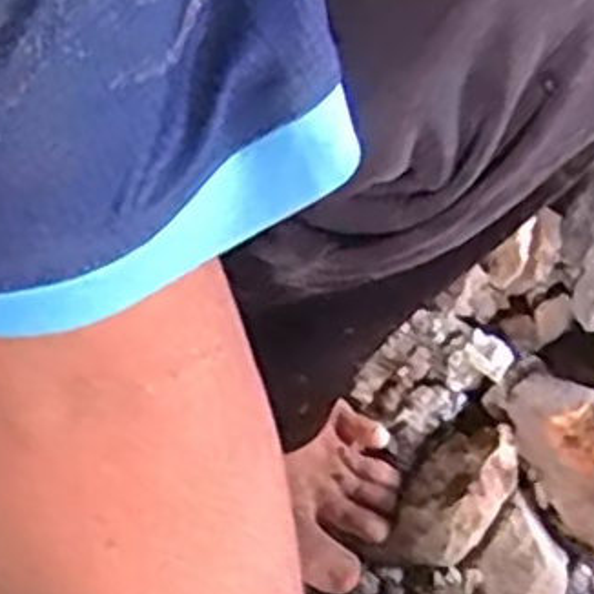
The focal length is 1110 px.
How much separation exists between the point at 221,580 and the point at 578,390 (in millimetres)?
363

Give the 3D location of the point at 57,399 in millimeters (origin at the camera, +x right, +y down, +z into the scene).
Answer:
(-58, 25, 275)

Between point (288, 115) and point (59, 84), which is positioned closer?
point (59, 84)

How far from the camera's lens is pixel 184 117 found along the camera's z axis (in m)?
0.235

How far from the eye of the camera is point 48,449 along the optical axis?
11.09 inches

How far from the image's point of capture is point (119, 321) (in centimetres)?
26.2

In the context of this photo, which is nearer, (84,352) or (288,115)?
(288,115)

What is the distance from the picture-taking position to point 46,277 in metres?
0.239

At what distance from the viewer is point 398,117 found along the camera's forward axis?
9.99 inches

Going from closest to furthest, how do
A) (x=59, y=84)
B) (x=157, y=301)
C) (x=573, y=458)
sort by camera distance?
(x=59, y=84), (x=157, y=301), (x=573, y=458)

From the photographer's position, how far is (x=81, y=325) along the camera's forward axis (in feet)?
0.847

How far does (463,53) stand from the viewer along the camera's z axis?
0.774ft

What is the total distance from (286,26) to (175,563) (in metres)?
0.143

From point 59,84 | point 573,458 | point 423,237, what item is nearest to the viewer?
point 59,84

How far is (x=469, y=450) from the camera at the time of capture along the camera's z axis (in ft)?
1.994

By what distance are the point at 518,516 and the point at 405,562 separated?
6.8 cm

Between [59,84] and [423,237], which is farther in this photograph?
[423,237]

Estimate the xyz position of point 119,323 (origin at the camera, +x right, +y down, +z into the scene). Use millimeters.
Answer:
(-41, 6, 262)

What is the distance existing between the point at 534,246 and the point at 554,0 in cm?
43.7

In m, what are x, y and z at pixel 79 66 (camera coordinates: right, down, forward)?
(-0.040, -0.042, 0.212)

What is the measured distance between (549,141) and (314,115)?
6.2cm

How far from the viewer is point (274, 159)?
0.244 meters

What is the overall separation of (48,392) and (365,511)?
36.0 centimetres
